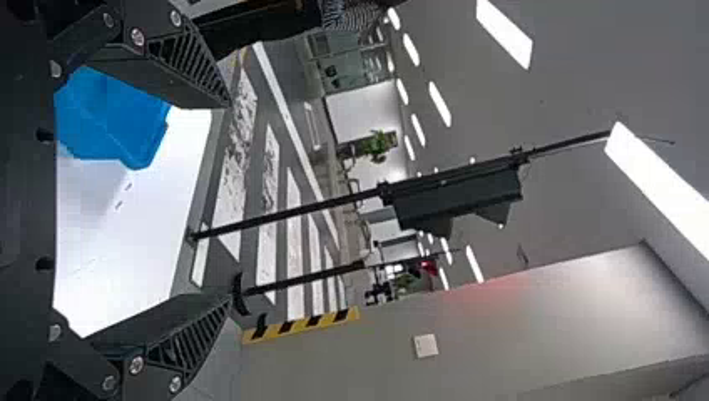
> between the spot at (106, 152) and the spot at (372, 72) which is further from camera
The farther one is the spot at (372, 72).
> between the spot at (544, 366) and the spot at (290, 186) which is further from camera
The farther one is the spot at (290, 186).
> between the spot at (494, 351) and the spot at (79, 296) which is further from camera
The farther one is the spot at (494, 351).
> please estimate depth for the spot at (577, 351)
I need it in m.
Maybe 1.96 m.
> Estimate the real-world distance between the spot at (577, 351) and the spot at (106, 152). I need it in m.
~2.32 m
